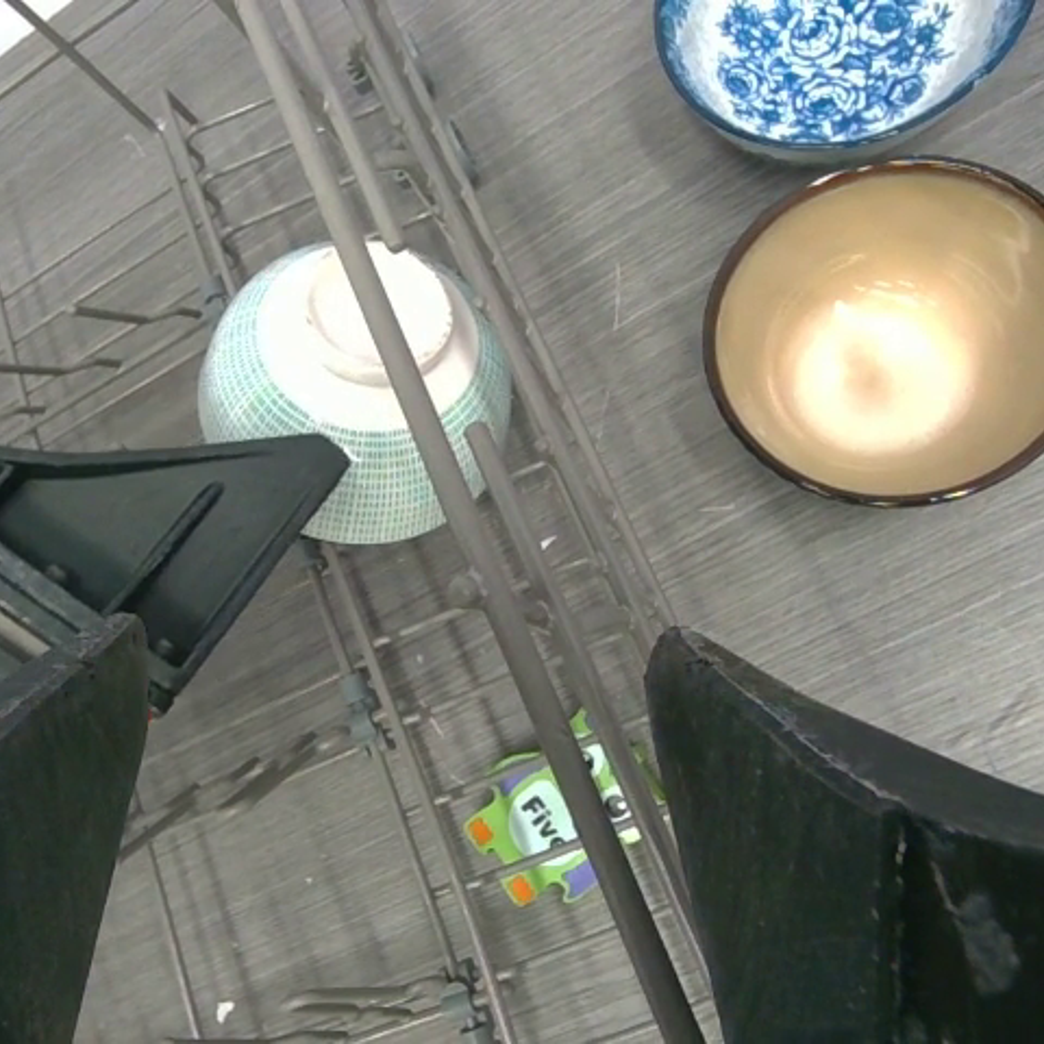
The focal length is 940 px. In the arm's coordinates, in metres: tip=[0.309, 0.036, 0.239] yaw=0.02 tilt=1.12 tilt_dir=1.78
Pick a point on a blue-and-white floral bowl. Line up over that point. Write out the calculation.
Blue-and-white floral bowl: at (814, 77)
Where the gripper would land: (626, 696)
Error right in the picture ≈ 0.086 m
Error up in the picture ≈ 0.228 m
Picture right, in the arm's axes = (cos(yaw), sin(yaw)) = (cos(0.02), sin(0.02)) = (1.000, 0.020)
Picture up, in the arm's axes = (-sin(yaw), cos(yaw)) = (-0.020, 1.000)
Move = error right · picture right + error up · picture up = 0.086 · (1.000, 0.020) + 0.228 · (-0.020, 1.000) = (0.081, 0.230) m
New position = tip + move = (0.309, 0.036) + (0.081, 0.230) = (0.390, 0.266) m
Length of the move = √(0.081² + 0.230²) = 0.244 m
Lined up before moving (within 0.02 m)? 0.244 ≥ 0.02, so no
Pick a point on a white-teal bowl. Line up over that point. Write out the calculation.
White-teal bowl: at (294, 379)
Where the gripper would land: (626, 696)
Error right in the picture ≈ -0.079 m
Error up in the picture ≈ 0.096 m
Picture right, in the arm's axes = (cos(yaw), sin(yaw)) = (cos(0.02), sin(0.02)) = (1.000, 0.020)
Picture up, in the arm's axes = (-sin(yaw), cos(yaw)) = (-0.020, 1.000)
Move = error right · picture right + error up · picture up = -0.079 · (1.000, 0.020) + 0.096 · (-0.020, 1.000) = (-0.081, 0.094) m
New position = tip + move = (0.309, 0.036) + (-0.081, 0.094) = (0.228, 0.130) m
Length of the move = √((-0.081)² + 0.094²) = 0.124 m
Lined up before moving (within 0.02 m)? 0.124 ≥ 0.02, so no
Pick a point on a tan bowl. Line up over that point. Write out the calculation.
Tan bowl: at (903, 338)
Where the gripper would land: (626, 696)
Error right in the picture ≈ 0.105 m
Error up in the picture ≈ 0.120 m
Picture right, in the arm's axes = (cos(yaw), sin(yaw)) = (cos(0.02), sin(0.02)) = (1.000, 0.020)
Picture up, in the arm's axes = (-sin(yaw), cos(yaw)) = (-0.020, 1.000)
Move = error right · picture right + error up · picture up = 0.105 · (1.000, 0.020) + 0.120 · (-0.020, 1.000) = (0.103, 0.122) m
New position = tip + move = (0.309, 0.036) + (0.103, 0.122) = (0.412, 0.158) m
Length of the move = √(0.103² + 0.122²) = 0.160 m
Lined up before moving (within 0.02 m)? 0.160 ≥ 0.02, so no
